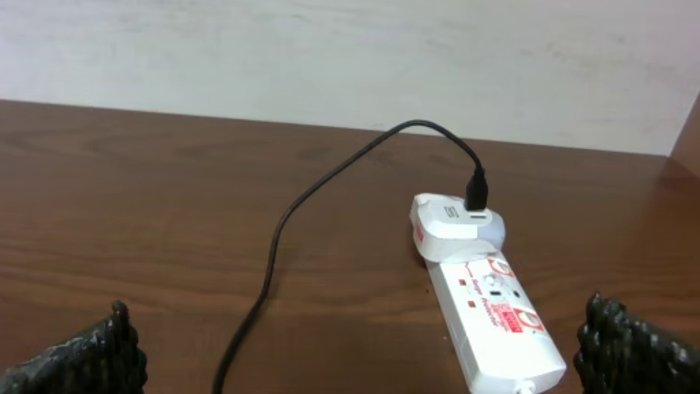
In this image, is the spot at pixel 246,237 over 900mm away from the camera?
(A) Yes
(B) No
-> B
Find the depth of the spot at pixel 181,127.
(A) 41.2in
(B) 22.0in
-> B
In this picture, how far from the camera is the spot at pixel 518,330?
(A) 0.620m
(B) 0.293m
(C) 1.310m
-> B
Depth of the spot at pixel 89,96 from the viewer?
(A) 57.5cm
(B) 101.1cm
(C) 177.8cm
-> A
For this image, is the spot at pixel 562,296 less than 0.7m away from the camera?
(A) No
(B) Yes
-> B
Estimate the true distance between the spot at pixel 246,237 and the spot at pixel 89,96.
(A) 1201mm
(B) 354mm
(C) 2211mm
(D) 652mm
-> B
